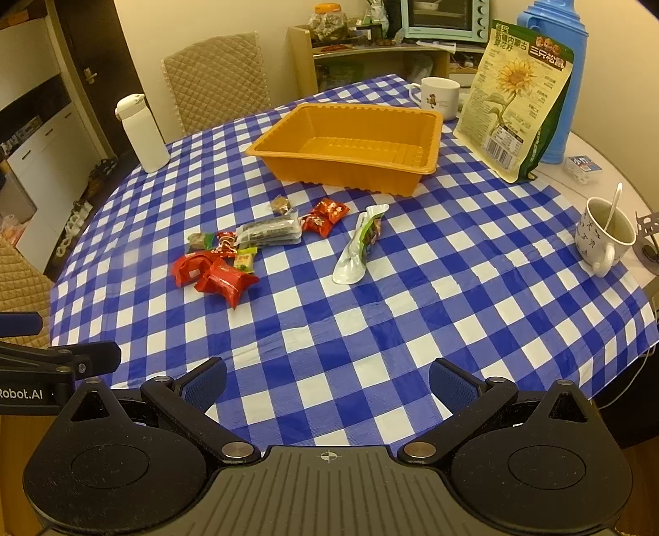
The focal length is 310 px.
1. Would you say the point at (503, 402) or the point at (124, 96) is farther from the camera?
The point at (124, 96)
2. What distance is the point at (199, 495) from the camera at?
Approximately 4.0 centimetres
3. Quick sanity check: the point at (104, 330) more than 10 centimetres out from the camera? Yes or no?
Yes
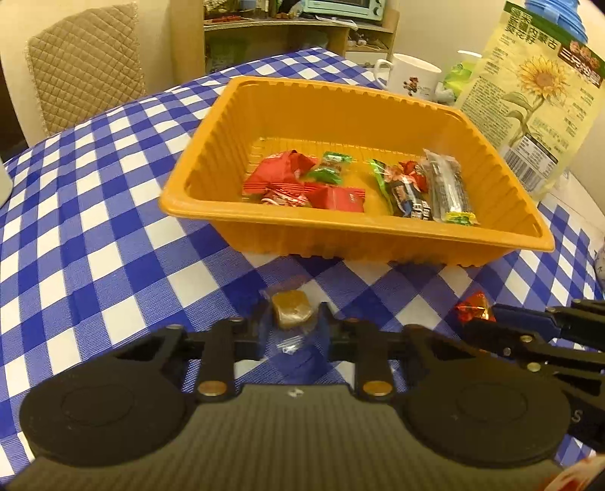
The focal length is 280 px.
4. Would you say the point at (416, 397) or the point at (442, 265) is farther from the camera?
The point at (442, 265)
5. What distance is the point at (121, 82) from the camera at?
Approximately 75.6 centimetres
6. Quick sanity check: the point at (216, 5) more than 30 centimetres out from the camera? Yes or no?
Yes
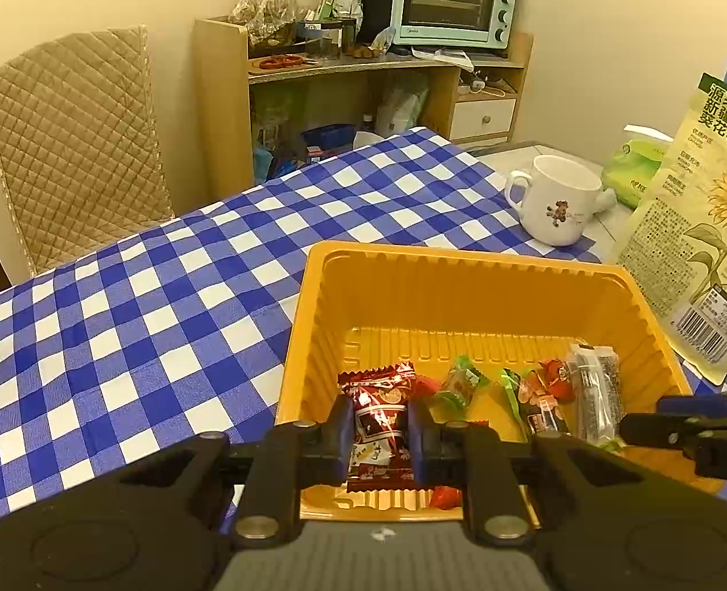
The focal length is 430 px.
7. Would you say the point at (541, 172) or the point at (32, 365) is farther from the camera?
The point at (541, 172)
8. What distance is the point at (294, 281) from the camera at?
Approximately 38.1 centimetres
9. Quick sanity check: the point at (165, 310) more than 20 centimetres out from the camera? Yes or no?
Yes
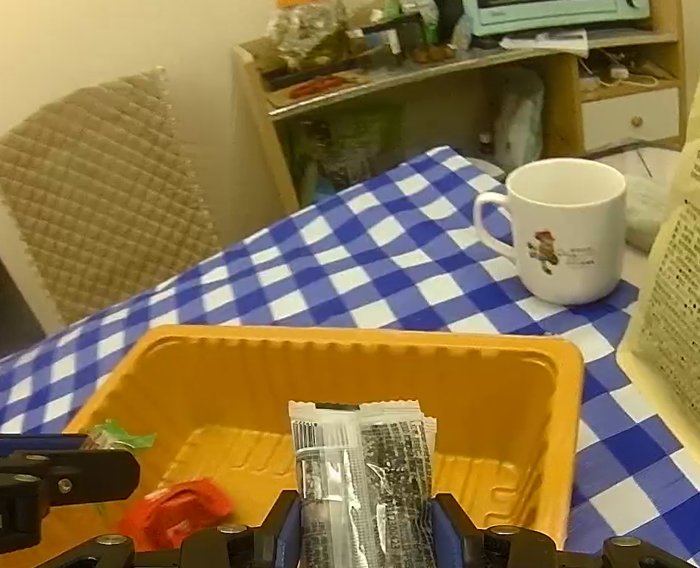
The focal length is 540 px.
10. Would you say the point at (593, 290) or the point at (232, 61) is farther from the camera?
The point at (232, 61)
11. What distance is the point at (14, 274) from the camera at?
Approximately 124.4 centimetres
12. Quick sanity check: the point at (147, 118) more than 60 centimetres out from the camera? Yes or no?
Yes
